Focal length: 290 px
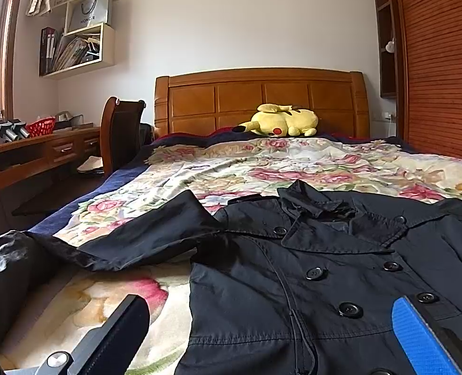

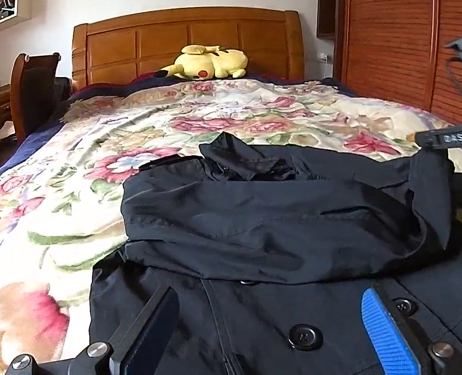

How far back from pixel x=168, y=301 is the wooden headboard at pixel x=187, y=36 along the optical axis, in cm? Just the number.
143
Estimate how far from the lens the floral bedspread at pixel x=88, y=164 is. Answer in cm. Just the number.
58
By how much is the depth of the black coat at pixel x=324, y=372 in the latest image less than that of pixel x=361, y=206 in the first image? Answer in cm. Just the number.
36
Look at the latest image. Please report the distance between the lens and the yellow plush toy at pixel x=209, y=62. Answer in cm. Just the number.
142
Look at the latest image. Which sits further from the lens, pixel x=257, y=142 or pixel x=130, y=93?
pixel x=130, y=93
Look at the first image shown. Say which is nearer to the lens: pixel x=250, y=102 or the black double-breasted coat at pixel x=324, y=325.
black double-breasted coat at pixel x=324, y=325
